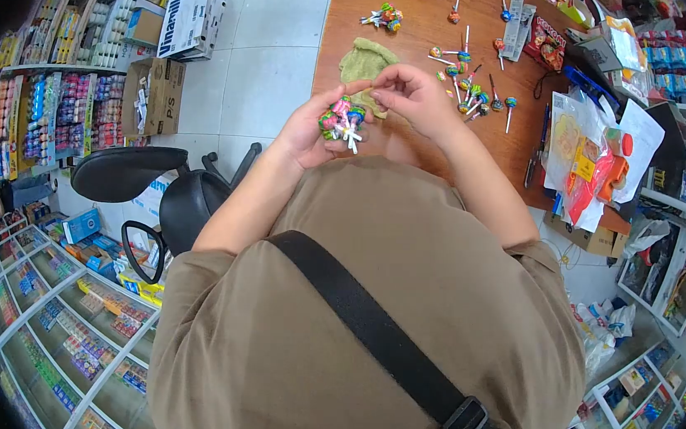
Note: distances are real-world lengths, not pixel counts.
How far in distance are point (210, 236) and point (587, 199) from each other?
74.9 centimetres

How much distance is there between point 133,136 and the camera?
1081mm

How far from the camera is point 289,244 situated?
0.627 ft

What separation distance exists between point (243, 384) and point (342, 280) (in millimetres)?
96

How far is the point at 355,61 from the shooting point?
43.5cm

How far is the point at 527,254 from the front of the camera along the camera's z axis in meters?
0.254

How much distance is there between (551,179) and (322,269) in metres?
0.519

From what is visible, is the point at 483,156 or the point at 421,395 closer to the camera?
the point at 421,395

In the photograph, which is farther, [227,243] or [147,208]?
[147,208]

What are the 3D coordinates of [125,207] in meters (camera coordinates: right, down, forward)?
(-1.580, -0.037, 1.348)

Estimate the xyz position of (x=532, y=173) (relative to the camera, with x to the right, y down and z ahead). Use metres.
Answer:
(0.459, -0.097, 0.489)

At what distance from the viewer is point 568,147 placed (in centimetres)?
36.8

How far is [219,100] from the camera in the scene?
48.57 inches

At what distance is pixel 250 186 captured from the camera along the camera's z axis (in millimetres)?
300

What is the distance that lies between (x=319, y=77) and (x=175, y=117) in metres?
1.216

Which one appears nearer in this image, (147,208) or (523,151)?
(523,151)

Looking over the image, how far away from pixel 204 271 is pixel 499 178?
373 millimetres

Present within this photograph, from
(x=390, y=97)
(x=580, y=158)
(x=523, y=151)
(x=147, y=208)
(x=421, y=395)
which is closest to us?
(x=421, y=395)

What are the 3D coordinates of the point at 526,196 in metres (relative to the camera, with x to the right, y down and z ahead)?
(0.457, -0.042, 0.516)

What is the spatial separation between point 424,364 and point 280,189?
25.2 cm

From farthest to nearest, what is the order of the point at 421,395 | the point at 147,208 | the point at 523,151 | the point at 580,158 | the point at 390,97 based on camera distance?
the point at 147,208 > the point at 523,151 > the point at 580,158 > the point at 390,97 > the point at 421,395

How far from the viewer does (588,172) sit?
35.9 centimetres

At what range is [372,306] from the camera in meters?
0.153
